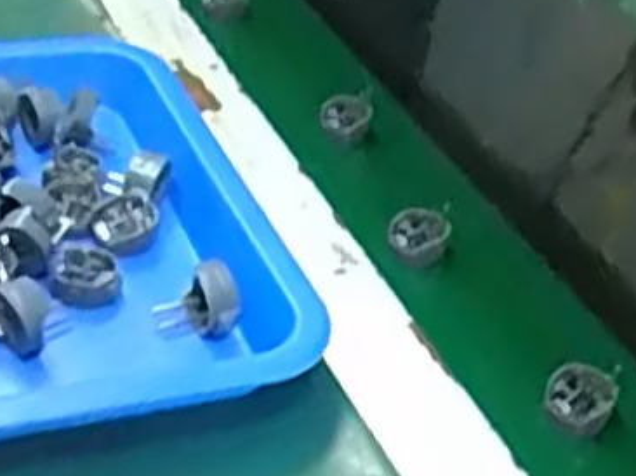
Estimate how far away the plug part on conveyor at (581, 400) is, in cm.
46.8
